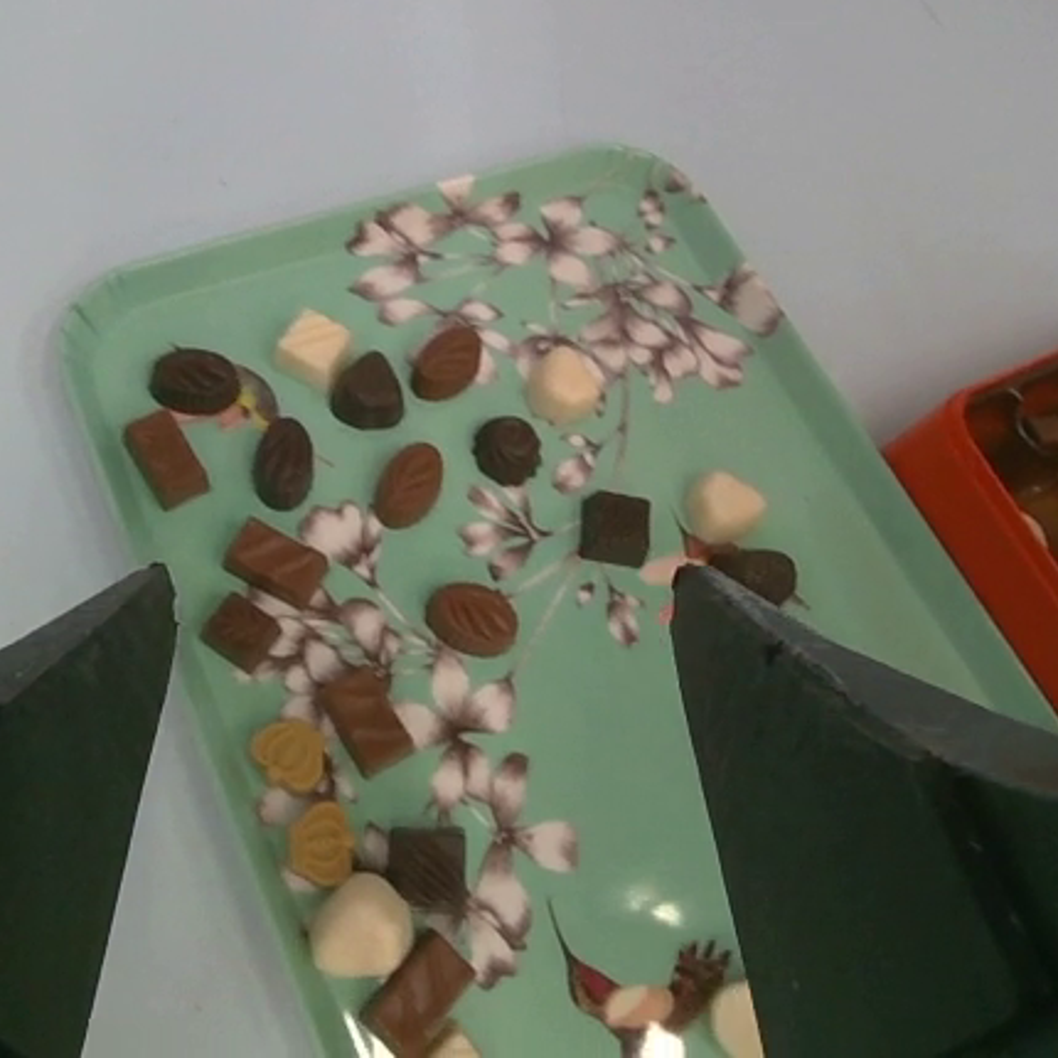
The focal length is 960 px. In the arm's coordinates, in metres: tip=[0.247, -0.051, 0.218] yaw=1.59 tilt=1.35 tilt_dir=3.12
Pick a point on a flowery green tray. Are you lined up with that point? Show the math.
Flowery green tray: at (552, 744)
Going straight down, the gripper lands at: (327, 787)
Offset right in the image ≈ 0.081 m
Offset up in the image ≈ 0.017 m
Image right, in the arm's axes = (cos(yaw), sin(yaw)) = (cos(1.59), sin(1.59)) = (-0.019, 1.000)
Image up, in the arm's axes = (-sin(yaw), cos(yaw)) = (-1.000, -0.019)
Move = offset right × image right + offset up × image up = 0.081 × (-0.019, 1.000) + 0.017 × (-1.000, -0.019) = (-0.019, 0.081) m
Target = tip + move = (0.247, -0.051) + (-0.019, 0.081) = (0.228, 0.030) m
Distance to move = √((-0.019)² + 0.081²) = 0.083 m
Lined up (within 0.02 m)? 0.083 ≥ 0.02, so no
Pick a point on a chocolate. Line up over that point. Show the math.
Chocolate: at (266, 559)
Going straight down, the gripper lands at: (327, 787)
Offset right in the image ≈ -0.026 m
Offset up in the image ≈ 0.079 m
Image right, in the arm's axes = (cos(yaw), sin(yaw)) = (cos(1.59), sin(1.59)) = (-0.019, 1.000)
Image up, in the arm's axes = (-sin(yaw), cos(yaw)) = (-1.000, -0.019)
Move = offset right × image right + offset up × image up = -0.026 × (-0.019, 1.000) + 0.079 × (-1.000, -0.019) = (-0.079, -0.028) m
Target = tip + move = (0.247, -0.051) + (-0.079, -0.028) = (0.168, -0.079) m
Distance to move = √((-0.079)² + (-0.028)²) = 0.084 m
Already lined up (within 0.02 m)? 0.084 ≥ 0.02, so no
